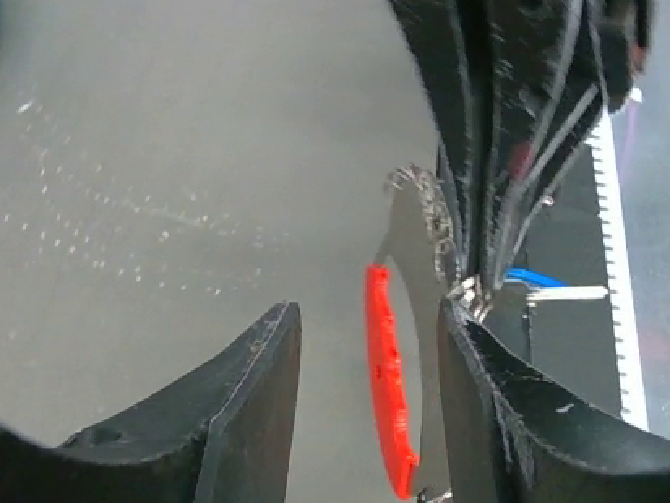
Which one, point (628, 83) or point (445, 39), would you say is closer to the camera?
point (445, 39)

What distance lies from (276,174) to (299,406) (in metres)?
0.167

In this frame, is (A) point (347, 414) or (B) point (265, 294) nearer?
(A) point (347, 414)

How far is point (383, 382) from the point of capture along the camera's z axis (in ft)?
0.933

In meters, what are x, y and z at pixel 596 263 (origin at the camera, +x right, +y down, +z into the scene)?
(0.173, 0.008, 0.411)

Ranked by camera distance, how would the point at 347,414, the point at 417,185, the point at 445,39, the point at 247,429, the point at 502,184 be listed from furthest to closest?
1. the point at 347,414
2. the point at 417,185
3. the point at 502,184
4. the point at 445,39
5. the point at 247,429

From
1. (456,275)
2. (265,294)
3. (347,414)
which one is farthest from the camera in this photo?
(265,294)

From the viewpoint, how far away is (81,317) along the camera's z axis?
0.397 metres

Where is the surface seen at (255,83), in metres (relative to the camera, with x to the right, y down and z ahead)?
(-0.062, -0.131, 0.495)

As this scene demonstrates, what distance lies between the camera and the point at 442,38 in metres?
0.171

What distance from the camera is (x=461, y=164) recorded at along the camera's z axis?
200 millimetres

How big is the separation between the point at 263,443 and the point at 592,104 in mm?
176

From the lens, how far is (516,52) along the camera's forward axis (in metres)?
0.163

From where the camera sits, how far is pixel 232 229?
429mm

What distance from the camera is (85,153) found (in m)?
0.460

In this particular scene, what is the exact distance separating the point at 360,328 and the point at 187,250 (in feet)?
0.412

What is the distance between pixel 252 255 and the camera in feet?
1.374

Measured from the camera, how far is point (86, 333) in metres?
0.392

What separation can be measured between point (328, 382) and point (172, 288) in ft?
0.383

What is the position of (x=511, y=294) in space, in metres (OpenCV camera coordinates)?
(0.113, 0.027, 0.402)

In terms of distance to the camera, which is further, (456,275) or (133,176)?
(133,176)

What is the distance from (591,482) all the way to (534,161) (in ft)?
0.581

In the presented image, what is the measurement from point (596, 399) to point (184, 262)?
268mm
